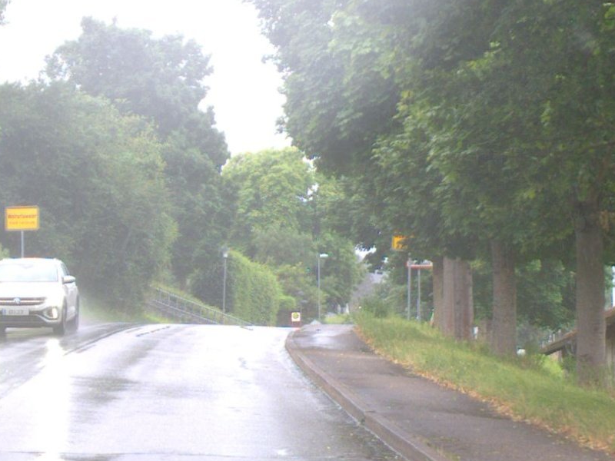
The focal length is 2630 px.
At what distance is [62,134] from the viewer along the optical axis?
78356 mm

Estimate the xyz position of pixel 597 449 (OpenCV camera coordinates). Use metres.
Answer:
(2.27, 1.70, 20.64)

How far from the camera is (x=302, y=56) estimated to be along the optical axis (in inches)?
2085

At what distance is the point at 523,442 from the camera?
71.3ft

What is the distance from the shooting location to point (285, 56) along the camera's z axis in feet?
175

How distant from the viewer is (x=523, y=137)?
27.6 meters

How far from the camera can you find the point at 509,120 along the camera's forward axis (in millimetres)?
27975

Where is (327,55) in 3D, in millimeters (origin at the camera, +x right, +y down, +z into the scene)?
(319, -2846, 43410)

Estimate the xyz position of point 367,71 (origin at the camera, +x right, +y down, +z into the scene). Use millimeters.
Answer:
(1018, -2671, 44679)

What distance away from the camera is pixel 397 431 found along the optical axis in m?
24.5

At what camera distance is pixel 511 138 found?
90.6ft

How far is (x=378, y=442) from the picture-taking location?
76.5 feet
